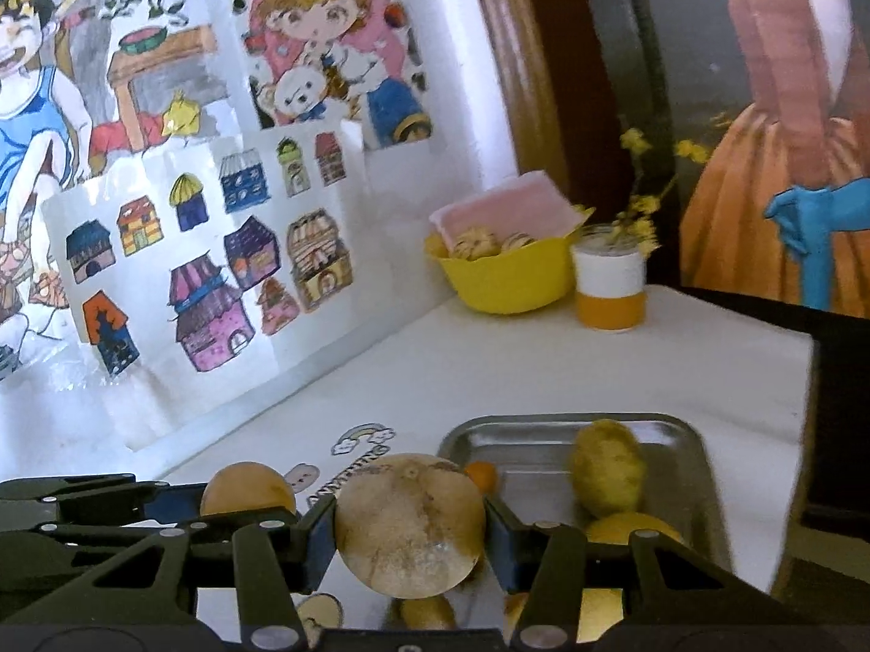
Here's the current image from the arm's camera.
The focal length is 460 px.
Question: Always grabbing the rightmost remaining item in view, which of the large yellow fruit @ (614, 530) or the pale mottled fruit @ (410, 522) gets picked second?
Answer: the pale mottled fruit

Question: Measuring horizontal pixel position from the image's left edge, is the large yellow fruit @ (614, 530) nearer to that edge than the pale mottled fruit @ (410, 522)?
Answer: no

